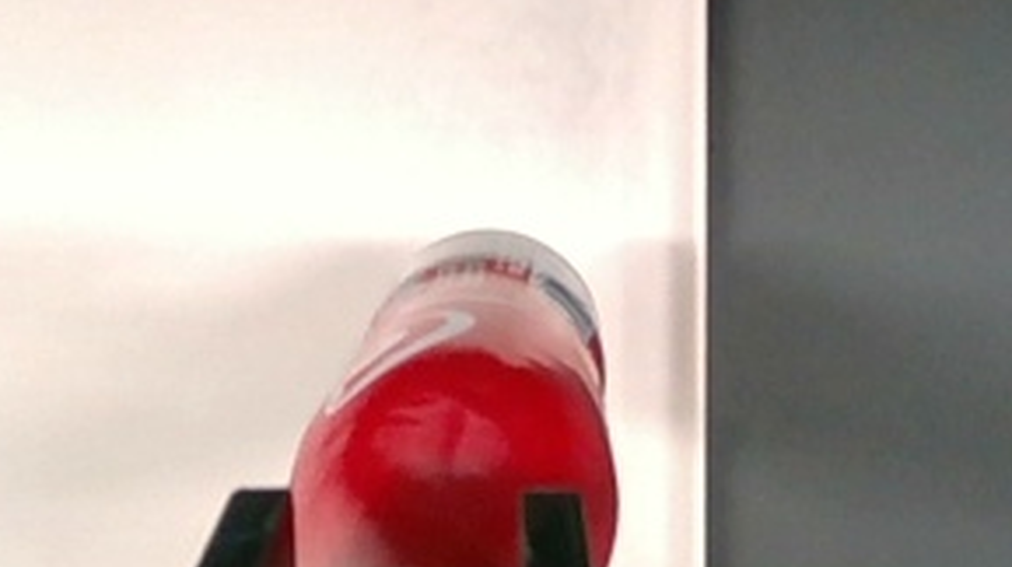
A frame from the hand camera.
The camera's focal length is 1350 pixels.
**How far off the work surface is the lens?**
About 388 mm

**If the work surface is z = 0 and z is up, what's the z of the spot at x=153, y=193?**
About 0 mm

